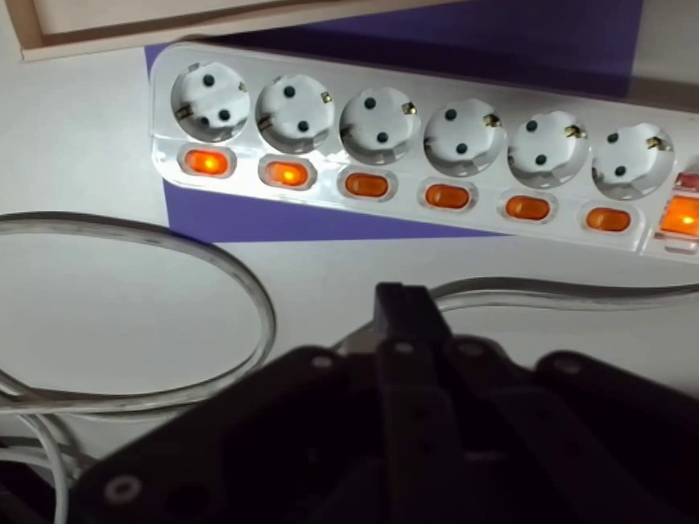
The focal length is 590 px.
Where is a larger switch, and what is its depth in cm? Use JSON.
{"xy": [687, 216], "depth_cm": 29.9}
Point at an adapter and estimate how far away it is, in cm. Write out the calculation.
Location: (472, 158)
Endpoints: (429, 156), (498, 117)
Apparent size = √((498 − 429)² + (156 − 117)²) = 79 px
True size ≈ 3.8 cm
Depth = focal length × true size ÷ apparent size = 590 × 3.8 ÷ 79 = 28.4 cm
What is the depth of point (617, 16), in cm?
30.1
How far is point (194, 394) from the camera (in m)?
0.41
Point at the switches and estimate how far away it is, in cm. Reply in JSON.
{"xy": [447, 195], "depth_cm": 30.4}
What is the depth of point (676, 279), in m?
0.36
